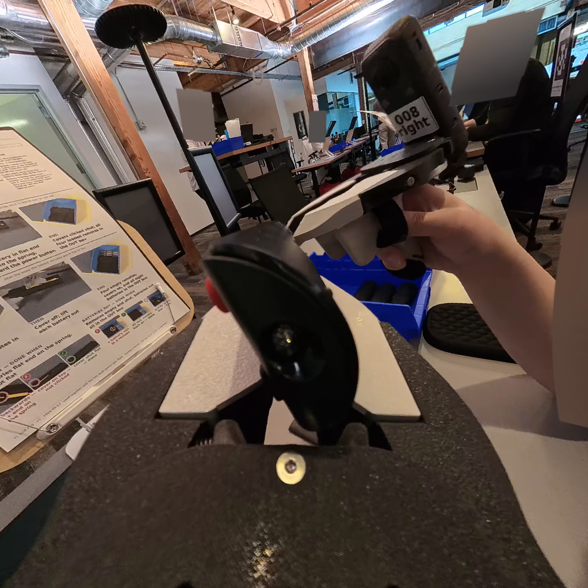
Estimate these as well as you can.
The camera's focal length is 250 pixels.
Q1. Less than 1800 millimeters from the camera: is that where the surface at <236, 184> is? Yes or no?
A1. No.

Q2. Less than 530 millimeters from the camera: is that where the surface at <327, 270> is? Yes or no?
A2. No.

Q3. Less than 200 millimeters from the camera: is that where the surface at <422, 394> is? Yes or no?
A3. Yes.

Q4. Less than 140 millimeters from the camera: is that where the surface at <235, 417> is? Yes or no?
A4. Yes.

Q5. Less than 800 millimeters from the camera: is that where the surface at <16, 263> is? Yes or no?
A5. Yes.

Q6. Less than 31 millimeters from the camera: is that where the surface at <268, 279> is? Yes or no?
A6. No.

